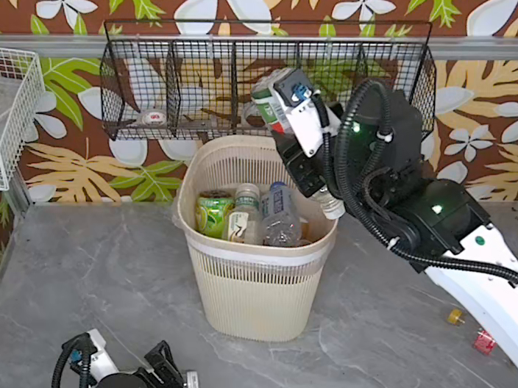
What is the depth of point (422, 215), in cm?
49.4
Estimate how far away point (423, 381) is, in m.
0.961
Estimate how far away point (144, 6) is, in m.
0.903
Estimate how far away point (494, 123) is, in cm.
109.4
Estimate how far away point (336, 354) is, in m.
0.996
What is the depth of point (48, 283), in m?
1.105
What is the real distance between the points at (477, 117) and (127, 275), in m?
0.777
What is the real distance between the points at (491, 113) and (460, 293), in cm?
70.6
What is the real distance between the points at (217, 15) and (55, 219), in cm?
58.3
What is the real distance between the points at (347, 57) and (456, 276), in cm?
57.7
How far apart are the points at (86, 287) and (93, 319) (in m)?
0.080
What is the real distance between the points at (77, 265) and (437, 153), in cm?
79.6
